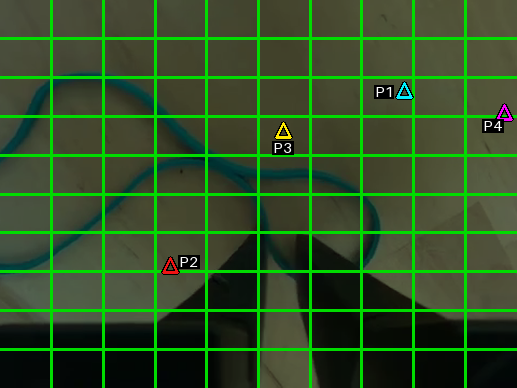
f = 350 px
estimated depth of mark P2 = 0.089 m.
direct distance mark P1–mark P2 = 0.070 m.
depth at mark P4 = 0.084 m.
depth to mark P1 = 0.078 m.
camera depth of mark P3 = 0.077 m.
